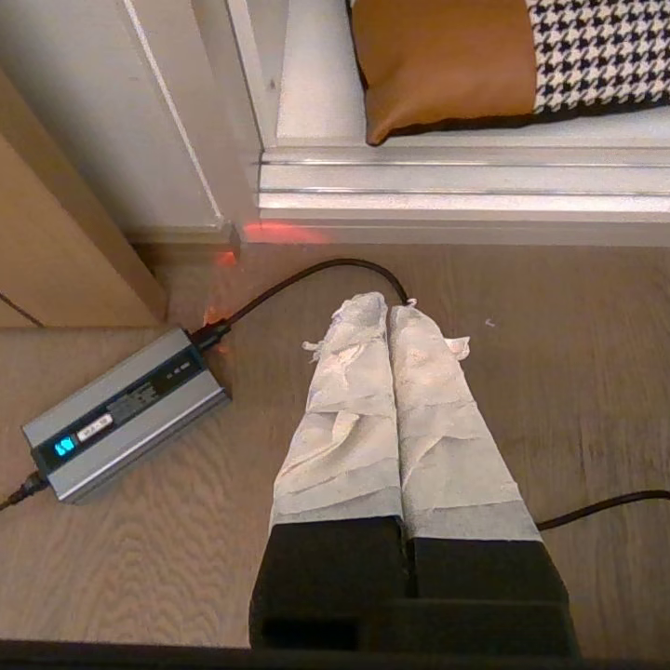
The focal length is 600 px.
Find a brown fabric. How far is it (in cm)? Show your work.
Location: (448, 61)
Endpoints: (361, 73), (533, 49)
Apparent size = √((533 - 361)² + (73 - 49)²) = 174 px
Real size ≈ 19.0 cm
Depth = focal length · real size / apparent size = 600 · 19.0 / 174 = 65.5 cm
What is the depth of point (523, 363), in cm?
72.6
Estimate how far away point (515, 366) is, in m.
0.725
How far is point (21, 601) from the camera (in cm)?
67.2
